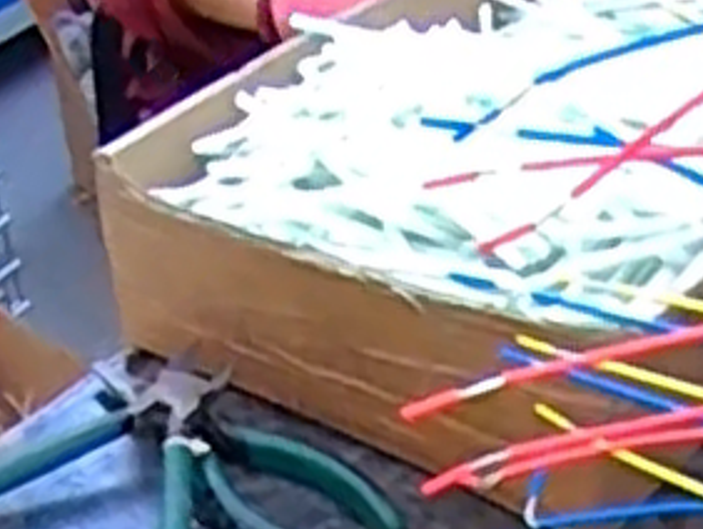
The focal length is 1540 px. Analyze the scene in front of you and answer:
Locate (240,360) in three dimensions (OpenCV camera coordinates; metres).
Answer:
(-0.043, 0.037, 0.600)

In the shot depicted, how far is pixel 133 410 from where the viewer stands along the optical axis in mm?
583

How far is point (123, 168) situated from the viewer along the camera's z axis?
2.028 feet

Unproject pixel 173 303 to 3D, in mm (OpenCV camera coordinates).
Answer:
(-72, 16, 624)

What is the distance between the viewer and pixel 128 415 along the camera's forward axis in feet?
1.907

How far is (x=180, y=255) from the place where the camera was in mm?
610

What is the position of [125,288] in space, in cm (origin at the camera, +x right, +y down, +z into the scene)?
(-9.3, 1.0, 63.1)

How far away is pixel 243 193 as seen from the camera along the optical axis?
2.074 ft

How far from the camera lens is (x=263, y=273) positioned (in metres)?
0.591

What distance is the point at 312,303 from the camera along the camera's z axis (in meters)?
0.578

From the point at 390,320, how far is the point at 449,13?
0.880 ft

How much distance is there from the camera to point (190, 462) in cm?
55.8

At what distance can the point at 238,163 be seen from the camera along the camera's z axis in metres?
0.649
